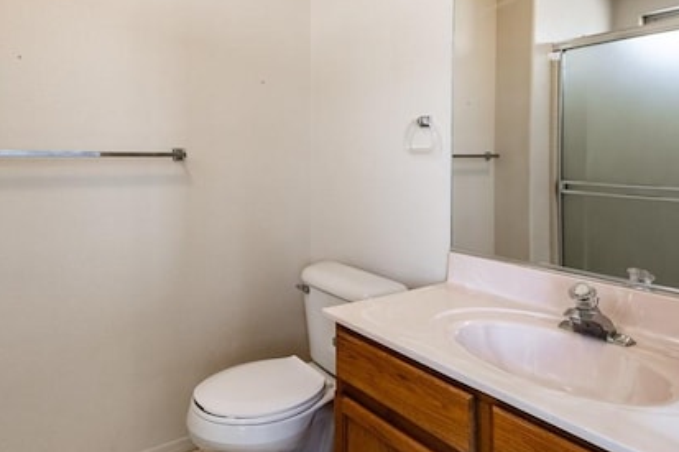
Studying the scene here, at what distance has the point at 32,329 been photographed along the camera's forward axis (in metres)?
1.58

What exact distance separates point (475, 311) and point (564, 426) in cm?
52

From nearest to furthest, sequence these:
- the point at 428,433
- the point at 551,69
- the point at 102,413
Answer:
the point at 428,433 < the point at 551,69 < the point at 102,413

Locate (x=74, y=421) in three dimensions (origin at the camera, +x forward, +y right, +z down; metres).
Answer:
(1.70, -0.96, 0.70)

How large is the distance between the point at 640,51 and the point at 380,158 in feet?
2.87

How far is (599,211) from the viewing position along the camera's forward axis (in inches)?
52.1

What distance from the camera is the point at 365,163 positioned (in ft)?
6.32

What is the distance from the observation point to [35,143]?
1.50 meters

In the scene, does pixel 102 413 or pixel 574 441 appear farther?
pixel 102 413

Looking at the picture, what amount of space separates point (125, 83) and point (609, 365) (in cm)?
166

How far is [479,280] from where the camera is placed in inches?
60.7

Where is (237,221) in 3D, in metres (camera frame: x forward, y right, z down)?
(2.01, -0.44, -0.03)

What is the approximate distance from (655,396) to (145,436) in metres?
1.67

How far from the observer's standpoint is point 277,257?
7.05 ft

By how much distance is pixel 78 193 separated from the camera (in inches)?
63.3

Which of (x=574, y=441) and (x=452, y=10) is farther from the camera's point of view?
(x=452, y=10)

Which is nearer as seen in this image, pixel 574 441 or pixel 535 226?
pixel 574 441

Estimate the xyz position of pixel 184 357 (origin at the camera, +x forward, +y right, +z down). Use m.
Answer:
(1.93, -0.63, 0.52)

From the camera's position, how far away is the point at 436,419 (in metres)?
1.06

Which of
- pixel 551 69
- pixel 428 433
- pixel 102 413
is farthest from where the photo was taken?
pixel 102 413

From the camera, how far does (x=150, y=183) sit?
1.76 m

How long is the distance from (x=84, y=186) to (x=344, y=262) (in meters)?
1.06

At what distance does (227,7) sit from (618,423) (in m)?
1.82
